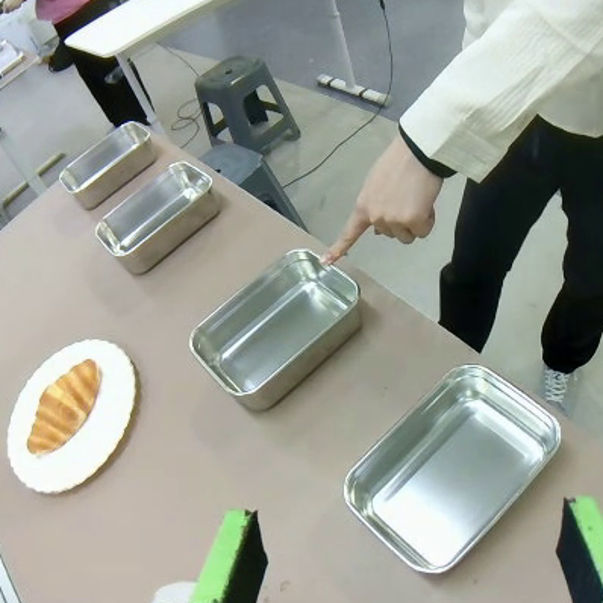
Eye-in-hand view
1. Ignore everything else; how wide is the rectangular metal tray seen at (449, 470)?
0.132 metres
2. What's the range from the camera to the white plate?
0.591 metres
